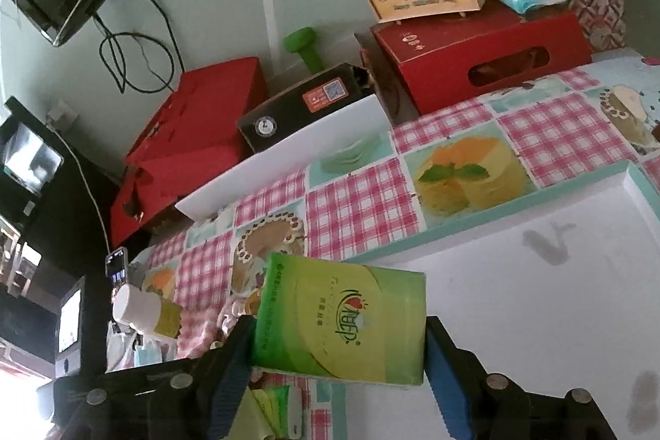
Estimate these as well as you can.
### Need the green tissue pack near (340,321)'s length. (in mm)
61 millimetres, roughly.

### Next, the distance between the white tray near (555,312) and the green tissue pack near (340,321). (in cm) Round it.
Just about 17 centimetres.

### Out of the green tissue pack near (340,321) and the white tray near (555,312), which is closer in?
Closer: the green tissue pack

